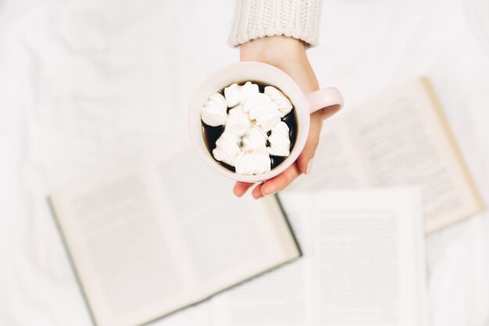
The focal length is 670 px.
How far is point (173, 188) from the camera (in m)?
0.736
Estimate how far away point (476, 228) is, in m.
0.726
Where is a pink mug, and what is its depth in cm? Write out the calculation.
Pixel: (271, 79)
Edges: (188, 120), (341, 98)
Apparent span = √((341 - 188)² + (120 - 98)²) = 155 px
Physical span ≈ 12.0 cm
Distance from the camera = focal length · physical span / apparent span = 670 · 12.0 / 155 = 51.9 cm
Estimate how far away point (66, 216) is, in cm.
73.5
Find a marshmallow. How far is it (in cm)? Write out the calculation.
Pixel: (262, 110)
Edges: (248, 97), (276, 123)
Apparent span = √((276 - 248)² + (123 - 97)²) = 38 px
Physical span ≈ 2.9 cm
Distance from the camera = focal length · physical span / apparent span = 670 · 2.9 / 38 = 51.1 cm
